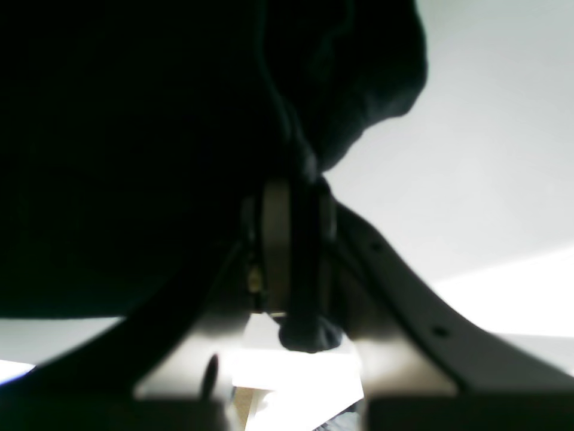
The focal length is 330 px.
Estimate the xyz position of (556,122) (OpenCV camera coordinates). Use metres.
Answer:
(0.126, -0.043, 0.148)

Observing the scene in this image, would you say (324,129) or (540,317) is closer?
(324,129)

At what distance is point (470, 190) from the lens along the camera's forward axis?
0.511 feet

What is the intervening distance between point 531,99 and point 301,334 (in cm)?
14.8

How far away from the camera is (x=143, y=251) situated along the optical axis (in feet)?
0.449

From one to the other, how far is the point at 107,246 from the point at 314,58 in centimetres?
10.9

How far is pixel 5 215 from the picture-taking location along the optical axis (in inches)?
5.29

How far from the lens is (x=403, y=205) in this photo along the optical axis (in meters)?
0.158

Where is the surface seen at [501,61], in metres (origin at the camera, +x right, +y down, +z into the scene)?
(0.097, -0.069, 0.143)

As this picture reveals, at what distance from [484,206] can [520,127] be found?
0.131ft

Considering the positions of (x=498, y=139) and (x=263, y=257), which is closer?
(x=263, y=257)

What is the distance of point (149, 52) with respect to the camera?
0.119 m

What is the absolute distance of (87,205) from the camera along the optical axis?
0.133m

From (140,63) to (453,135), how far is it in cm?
13.6

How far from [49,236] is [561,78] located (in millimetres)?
232

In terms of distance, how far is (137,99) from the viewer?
0.403ft

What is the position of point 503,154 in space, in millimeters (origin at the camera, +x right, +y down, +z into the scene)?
(103, -29, 152)

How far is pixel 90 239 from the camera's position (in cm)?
13.6

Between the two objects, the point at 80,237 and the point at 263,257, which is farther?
the point at 80,237

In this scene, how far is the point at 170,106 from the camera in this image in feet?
0.401

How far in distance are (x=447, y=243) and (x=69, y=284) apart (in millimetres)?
176
